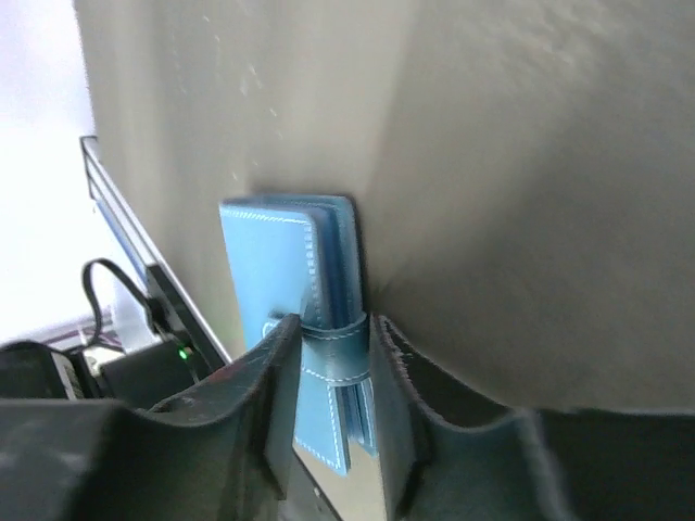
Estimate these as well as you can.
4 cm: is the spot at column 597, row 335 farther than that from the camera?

Yes

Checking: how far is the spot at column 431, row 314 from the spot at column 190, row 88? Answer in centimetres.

Around 17.1 cm

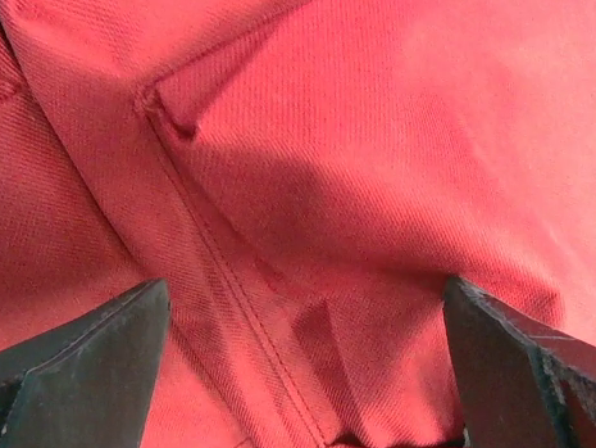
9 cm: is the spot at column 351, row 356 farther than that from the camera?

Yes

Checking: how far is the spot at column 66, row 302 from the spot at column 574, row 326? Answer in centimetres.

Around 17.0 cm

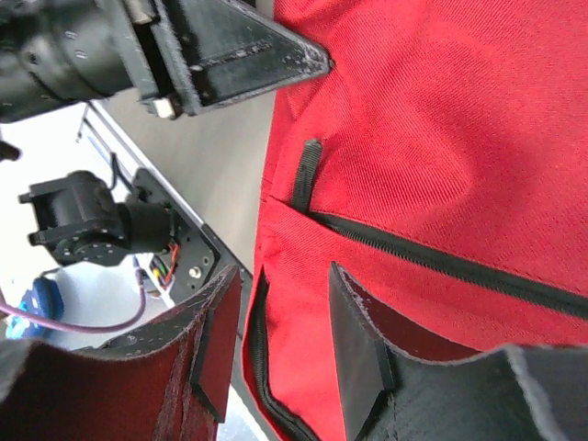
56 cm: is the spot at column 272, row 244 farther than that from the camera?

No

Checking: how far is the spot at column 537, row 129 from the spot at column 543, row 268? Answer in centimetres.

Around 5.8 cm

